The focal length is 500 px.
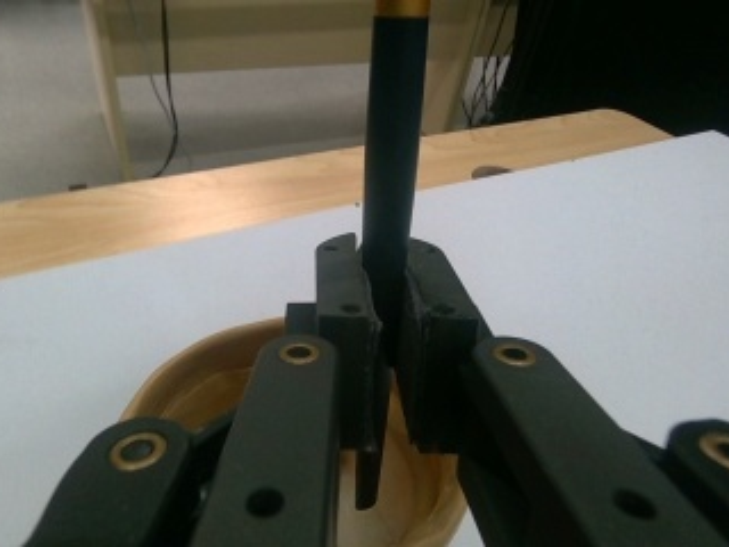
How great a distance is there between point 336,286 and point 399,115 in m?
0.032

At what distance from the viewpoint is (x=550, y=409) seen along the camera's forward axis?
65mm

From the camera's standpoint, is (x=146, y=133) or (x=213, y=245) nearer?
(x=213, y=245)

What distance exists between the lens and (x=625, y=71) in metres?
1.121

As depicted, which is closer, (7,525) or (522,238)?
(7,525)

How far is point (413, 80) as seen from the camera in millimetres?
83

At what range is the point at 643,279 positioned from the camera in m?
0.297

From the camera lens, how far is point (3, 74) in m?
1.987

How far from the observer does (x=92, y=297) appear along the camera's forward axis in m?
0.220

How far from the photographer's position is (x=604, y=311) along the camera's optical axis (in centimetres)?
27.1

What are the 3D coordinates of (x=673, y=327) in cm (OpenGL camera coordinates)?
(16.0, -2.8, -27.0)

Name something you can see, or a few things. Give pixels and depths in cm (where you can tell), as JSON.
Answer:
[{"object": "wooden cup", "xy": [187, 379]}, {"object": "dark brush", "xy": [395, 172], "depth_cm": 8.8}]

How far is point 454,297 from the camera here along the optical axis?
0.088 meters

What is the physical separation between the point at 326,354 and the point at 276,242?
20.4cm

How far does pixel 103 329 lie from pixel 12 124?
197.6cm

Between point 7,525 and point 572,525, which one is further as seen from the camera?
point 7,525

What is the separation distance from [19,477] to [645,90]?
124.5 cm

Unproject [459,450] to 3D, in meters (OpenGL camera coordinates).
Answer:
(0.016, -0.030, -0.086)
